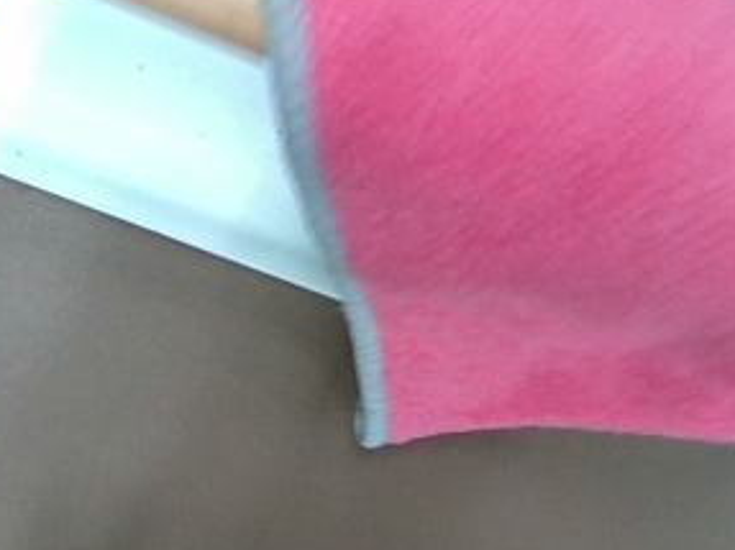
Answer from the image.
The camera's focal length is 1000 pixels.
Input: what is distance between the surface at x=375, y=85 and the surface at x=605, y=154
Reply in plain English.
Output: The distance separating the surface at x=375, y=85 and the surface at x=605, y=154 is roughly 0.035 m.
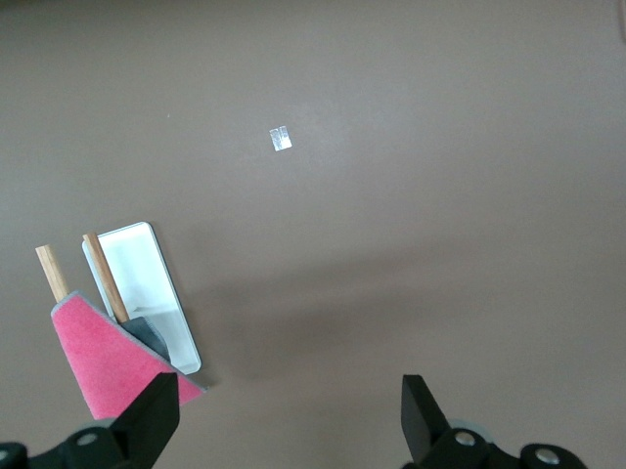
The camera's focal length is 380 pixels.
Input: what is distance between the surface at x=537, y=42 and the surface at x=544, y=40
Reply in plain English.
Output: The distance separating the surface at x=537, y=42 and the surface at x=544, y=40 is roughly 0.009 m.
